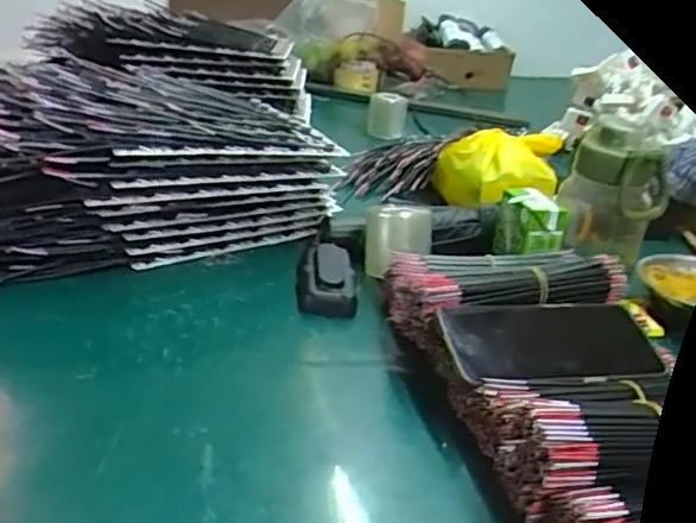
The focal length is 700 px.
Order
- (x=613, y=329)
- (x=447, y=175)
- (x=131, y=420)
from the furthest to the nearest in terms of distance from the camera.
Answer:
1. (x=447, y=175)
2. (x=613, y=329)
3. (x=131, y=420)

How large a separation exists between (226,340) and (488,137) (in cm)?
38.4

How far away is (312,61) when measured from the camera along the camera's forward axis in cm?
128.8

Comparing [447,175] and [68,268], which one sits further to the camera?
[447,175]

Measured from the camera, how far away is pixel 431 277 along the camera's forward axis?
551 millimetres

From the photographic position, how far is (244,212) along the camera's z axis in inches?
27.14

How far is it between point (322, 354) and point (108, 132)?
10.22 inches

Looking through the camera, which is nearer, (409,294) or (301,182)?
(409,294)

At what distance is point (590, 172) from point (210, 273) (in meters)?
0.369

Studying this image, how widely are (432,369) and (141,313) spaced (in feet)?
0.803

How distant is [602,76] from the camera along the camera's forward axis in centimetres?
100.6

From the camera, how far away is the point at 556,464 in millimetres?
378

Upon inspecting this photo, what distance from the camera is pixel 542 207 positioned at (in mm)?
651

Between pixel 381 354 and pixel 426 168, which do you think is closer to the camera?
pixel 381 354

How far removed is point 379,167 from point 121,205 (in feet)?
1.273

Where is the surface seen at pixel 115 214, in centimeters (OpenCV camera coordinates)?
(-20.7, -4.2, 62.3)

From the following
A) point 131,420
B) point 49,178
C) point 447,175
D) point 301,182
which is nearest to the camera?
point 131,420

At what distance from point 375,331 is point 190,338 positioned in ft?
0.506

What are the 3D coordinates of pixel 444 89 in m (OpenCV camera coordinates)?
(0.185, -0.328, 1.334)

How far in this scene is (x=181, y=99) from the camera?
28.04 inches

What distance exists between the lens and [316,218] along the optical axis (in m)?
0.746

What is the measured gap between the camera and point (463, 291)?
531 millimetres

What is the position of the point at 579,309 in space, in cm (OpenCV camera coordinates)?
(17.7, 3.7, 53.4)
